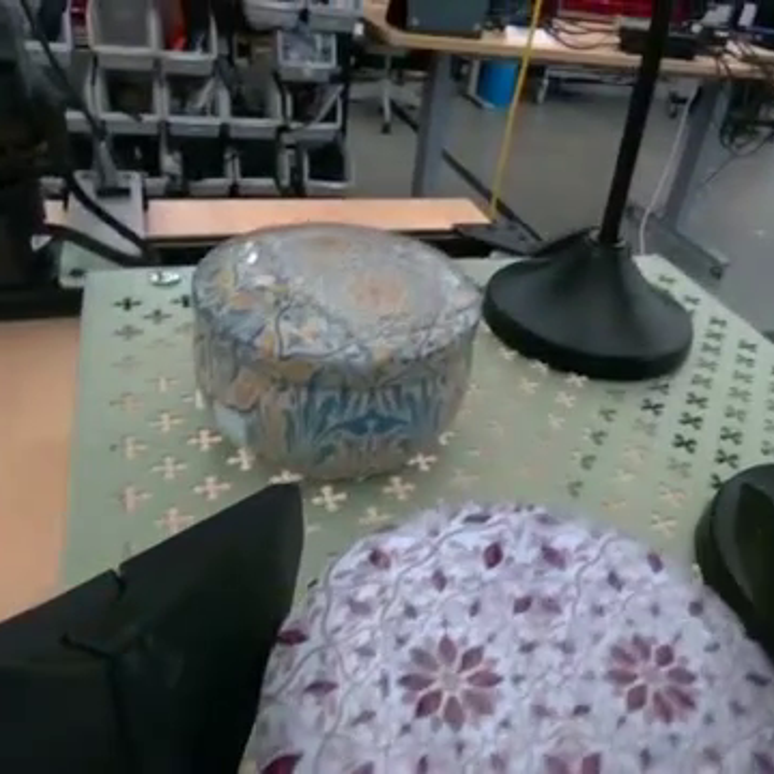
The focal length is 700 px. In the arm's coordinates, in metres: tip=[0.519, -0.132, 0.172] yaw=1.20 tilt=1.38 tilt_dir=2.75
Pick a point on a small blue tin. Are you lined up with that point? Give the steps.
Small blue tin: pixel (338, 304)
Where the gripper would land, going straight down: below the picture
Error right in the picture ≈ -0.033 m
Error up in the picture ≈ 0.038 m
Picture right, in the arm's axes = (cos(yaw), sin(yaw)) = (cos(1.20), sin(1.20)) = (0.362, 0.932)
Picture up, in the arm's axes = (-sin(yaw), cos(yaw)) = (-0.932, 0.362)
Move = error right × picture right + error up × picture up = -0.033 × (0.362, 0.932) + 0.038 × (-0.932, 0.362) = (-0.047, -0.017) m
Target = tip + move = (0.519, -0.132) + (-0.047, -0.017) = (0.472, -0.149) m
Length of the move = √((-0.047)² + (-0.017)²) = 0.050 m
Lined up (within 0.02 m)? 0.050 ≥ 0.02, so no
